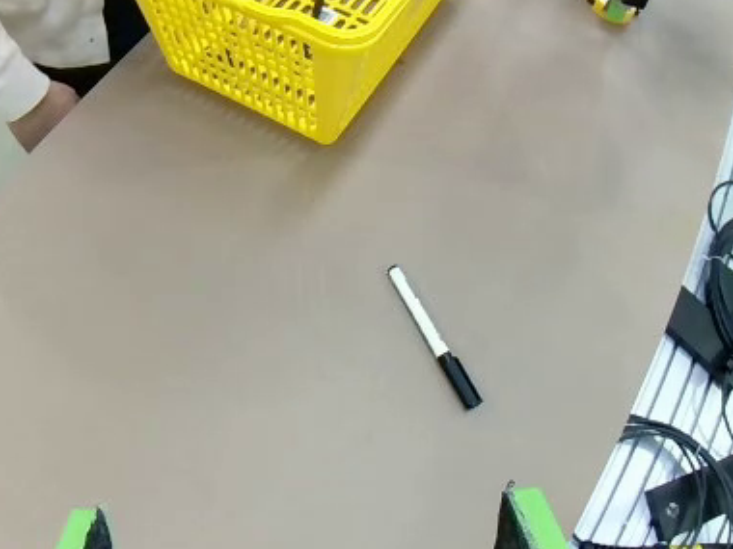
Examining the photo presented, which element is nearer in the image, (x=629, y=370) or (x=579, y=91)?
(x=629, y=370)

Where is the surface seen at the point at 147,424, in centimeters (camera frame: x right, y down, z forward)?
(-17.2, 11.9, 52.5)

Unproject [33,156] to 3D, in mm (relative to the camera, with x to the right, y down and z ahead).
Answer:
(-317, -116, 611)

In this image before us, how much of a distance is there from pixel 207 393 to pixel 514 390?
0.828 feet

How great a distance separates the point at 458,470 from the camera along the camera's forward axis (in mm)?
538

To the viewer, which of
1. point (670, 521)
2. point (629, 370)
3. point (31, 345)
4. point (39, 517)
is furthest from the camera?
point (670, 521)

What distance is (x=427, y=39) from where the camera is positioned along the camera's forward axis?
721 millimetres

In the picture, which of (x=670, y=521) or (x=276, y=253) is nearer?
(x=276, y=253)

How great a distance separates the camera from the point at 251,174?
62.8 centimetres

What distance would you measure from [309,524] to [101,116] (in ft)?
1.409

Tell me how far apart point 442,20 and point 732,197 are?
1.550ft

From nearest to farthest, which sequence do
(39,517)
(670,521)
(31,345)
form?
(39,517), (31,345), (670,521)

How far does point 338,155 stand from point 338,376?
213 mm

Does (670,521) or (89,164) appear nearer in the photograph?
(89,164)

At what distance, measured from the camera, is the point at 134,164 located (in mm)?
619

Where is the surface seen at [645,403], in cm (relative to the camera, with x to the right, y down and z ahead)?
(31.6, 14.1, 73.6)

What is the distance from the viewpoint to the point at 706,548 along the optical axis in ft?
2.109

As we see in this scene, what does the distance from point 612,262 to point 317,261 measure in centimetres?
27.6

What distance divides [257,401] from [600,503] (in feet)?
1.274

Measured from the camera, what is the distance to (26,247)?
22.53 inches

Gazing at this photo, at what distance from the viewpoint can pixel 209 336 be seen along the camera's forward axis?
0.561 meters

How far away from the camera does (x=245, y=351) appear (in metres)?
0.558

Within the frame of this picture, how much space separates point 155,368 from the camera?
0.544 m
